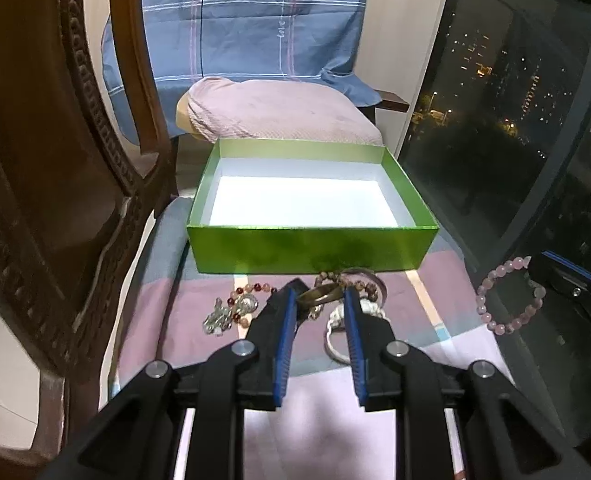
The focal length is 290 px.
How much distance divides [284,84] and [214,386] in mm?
717

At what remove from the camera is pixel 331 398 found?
8.90 inches

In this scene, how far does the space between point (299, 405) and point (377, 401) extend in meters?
0.186

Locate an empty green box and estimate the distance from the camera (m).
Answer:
(314,252), 0.301 m

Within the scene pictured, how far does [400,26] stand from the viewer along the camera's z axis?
838 millimetres

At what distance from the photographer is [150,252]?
29.0 cm

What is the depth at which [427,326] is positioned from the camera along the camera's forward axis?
28.5cm

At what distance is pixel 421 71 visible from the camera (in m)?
0.988

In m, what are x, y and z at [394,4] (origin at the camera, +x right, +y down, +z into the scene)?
(0.366, -0.906, 0.769)

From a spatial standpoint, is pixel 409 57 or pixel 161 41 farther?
pixel 409 57

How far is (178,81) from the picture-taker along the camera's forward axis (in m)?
0.733

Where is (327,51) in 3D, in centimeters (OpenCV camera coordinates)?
(10.5, -68.1, 86.8)

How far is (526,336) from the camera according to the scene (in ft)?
2.297

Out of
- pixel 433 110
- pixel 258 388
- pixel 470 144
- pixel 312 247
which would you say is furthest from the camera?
pixel 433 110

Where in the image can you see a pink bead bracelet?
(504, 299)

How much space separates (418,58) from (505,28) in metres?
0.439

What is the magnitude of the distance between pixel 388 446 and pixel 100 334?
0.250 meters

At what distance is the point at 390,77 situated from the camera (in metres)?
1.005

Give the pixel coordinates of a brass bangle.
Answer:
(318,295)

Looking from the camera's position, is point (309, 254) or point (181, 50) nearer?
point (309, 254)

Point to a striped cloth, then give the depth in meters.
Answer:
(318,415), 0.214 meters
